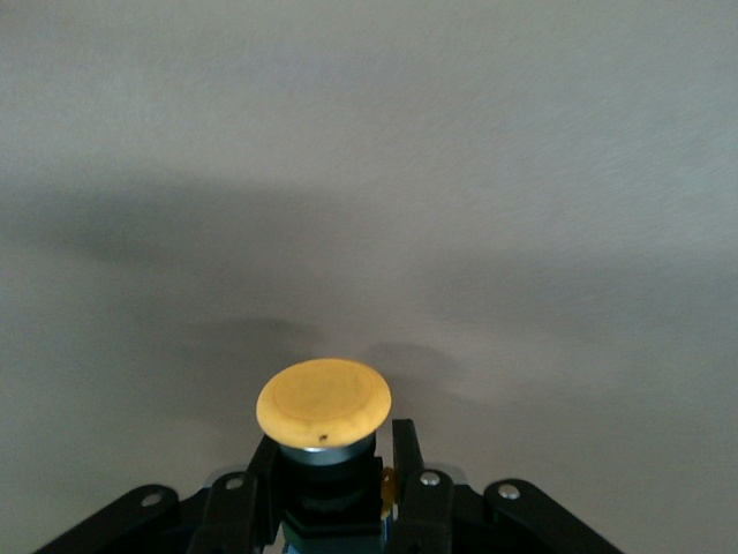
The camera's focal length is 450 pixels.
**What is the distance between the camera and the button at (324, 406)?**
12.4 cm

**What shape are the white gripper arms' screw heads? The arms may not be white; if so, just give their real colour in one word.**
Black

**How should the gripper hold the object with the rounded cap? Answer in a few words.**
Grip its body below the cap

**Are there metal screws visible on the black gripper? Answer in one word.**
Yes

**Is point (570, 214) less than 40 cm out from the lens? True or false?**
true

**So which is further, point (77, 447) or point (667, 315)?**
point (77, 447)

